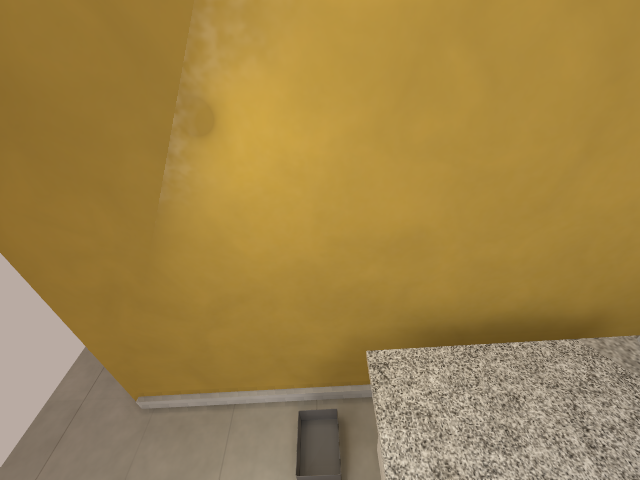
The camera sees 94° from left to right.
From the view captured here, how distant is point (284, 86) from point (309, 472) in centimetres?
210.1

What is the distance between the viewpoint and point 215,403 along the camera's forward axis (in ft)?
7.172

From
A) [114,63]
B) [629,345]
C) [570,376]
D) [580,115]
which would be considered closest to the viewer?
[114,63]

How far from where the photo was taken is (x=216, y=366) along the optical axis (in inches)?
77.62

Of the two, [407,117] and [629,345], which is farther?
[629,345]

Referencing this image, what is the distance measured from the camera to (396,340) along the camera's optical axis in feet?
6.004

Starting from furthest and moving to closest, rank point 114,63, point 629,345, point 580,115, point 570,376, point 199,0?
1. point 629,345
2. point 570,376
3. point 580,115
4. point 114,63
5. point 199,0

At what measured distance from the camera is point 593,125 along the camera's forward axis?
42.60 inches

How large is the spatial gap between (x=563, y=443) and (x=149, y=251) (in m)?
1.850

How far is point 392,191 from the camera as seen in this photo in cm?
122.9

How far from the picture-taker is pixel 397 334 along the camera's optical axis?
1.795 meters

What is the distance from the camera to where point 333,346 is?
6.095ft

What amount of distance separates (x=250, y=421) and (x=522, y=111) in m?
2.339

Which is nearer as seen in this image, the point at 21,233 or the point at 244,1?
the point at 244,1

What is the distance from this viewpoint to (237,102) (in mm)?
1020

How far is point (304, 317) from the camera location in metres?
1.691

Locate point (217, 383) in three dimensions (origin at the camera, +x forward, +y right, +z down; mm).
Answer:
(2098, -719, 1007)

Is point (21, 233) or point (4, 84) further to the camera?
point (21, 233)

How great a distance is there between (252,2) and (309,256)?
0.961m

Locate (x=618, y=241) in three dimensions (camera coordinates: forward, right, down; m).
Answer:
(1.399, 1.396, 0.007)

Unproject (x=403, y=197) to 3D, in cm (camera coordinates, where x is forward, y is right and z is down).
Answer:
(124.6, 34.8, -17.7)

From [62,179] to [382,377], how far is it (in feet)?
5.131

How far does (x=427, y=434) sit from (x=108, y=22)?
69.34 inches
